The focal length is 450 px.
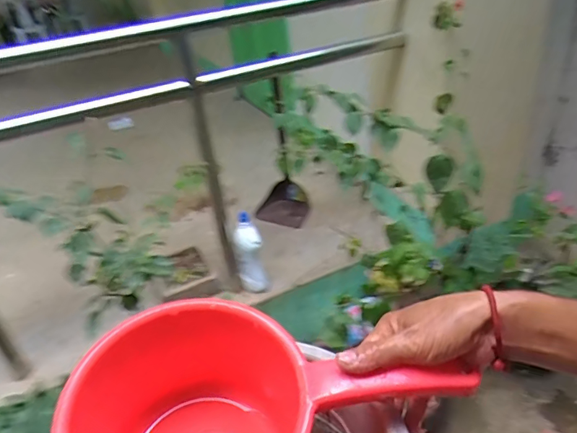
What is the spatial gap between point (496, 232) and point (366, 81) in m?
0.601

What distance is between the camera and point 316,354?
43.1 cm

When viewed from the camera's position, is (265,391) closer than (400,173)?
Yes

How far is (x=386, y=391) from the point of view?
326 mm

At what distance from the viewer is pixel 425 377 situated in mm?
333

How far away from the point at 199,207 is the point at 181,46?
1050 millimetres

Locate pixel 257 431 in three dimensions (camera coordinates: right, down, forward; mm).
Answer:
(-28, 195, 411)

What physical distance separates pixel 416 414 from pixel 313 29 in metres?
1.268

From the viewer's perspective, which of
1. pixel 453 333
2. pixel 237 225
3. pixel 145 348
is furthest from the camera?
pixel 237 225

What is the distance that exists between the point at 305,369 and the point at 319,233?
5.230 ft

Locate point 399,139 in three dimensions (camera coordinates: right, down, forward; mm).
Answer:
(294, -203, 1189)

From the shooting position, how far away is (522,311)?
330mm

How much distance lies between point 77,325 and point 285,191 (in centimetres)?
98.5

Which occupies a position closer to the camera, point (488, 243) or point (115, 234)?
point (115, 234)

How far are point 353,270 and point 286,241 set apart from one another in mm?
375

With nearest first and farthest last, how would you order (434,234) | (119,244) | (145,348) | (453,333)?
(453,333) < (145,348) < (119,244) < (434,234)

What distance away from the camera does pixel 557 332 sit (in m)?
0.330

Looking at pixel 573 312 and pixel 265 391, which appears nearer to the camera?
pixel 573 312

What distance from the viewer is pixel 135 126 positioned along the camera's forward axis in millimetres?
2413

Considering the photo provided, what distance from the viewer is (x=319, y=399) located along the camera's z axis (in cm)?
32.0

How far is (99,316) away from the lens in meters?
1.049

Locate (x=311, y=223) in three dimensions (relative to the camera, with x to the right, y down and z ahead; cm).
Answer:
(10.5, 3.3, 202.8)

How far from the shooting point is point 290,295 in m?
1.638
